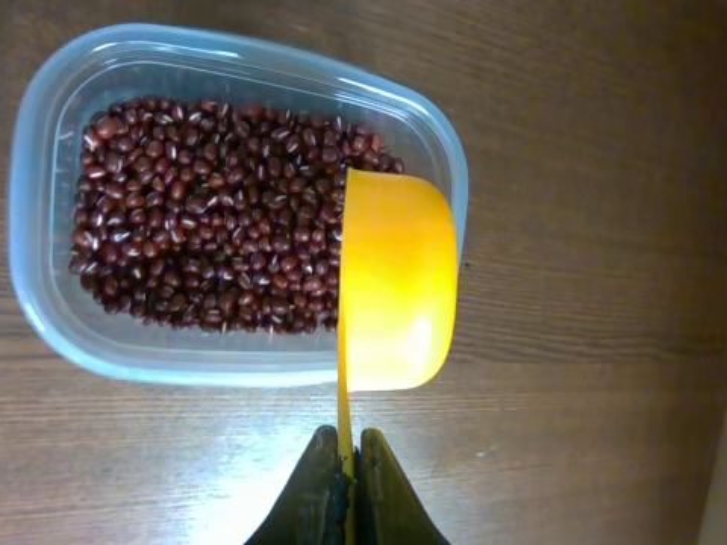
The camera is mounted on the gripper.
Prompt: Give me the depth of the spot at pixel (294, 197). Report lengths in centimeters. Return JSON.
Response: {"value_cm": 20.0}

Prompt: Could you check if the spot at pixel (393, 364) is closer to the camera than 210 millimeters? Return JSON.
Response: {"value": true}

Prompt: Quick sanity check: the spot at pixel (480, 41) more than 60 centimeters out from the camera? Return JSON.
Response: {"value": false}

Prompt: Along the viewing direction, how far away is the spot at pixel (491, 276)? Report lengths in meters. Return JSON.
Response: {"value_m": 0.313}

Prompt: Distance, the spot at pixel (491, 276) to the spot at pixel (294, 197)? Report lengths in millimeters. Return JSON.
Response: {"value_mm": 160}

